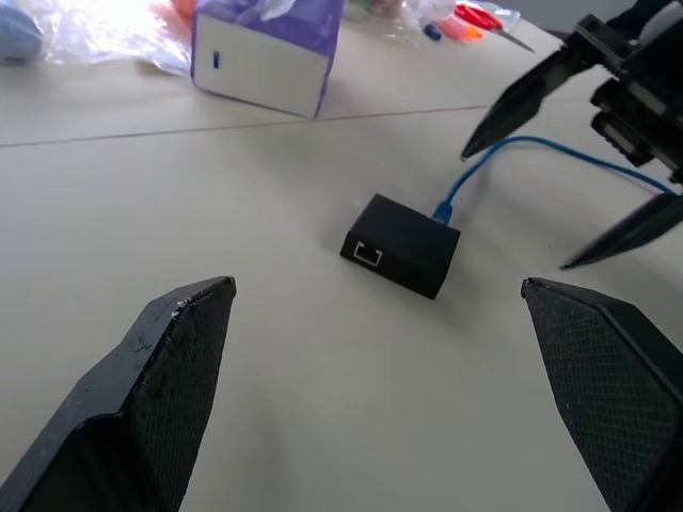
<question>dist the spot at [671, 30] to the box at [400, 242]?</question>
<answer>The distance from the spot at [671, 30] to the box at [400, 242] is 15.5 centimetres.</answer>
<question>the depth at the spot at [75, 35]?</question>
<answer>The range from the camera to the spot at [75, 35] is 26.5 centimetres.</answer>
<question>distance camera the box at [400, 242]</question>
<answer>The box at [400, 242] sits 21.0 centimetres from the camera.</answer>
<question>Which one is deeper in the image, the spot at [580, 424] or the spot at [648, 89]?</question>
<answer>Checking the spot at [648, 89] against the spot at [580, 424], the farther from the camera turns out to be the spot at [648, 89].</answer>
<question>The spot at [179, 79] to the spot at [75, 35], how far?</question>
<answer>The direct distance between the spot at [179, 79] and the spot at [75, 35] works out to 6.5 centimetres.</answer>
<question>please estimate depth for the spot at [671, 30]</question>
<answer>The distance from the camera to the spot at [671, 30] is 18.8 centimetres.</answer>
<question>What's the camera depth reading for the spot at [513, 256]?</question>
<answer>The spot at [513, 256] has a depth from the camera of 24.6 centimetres.</answer>
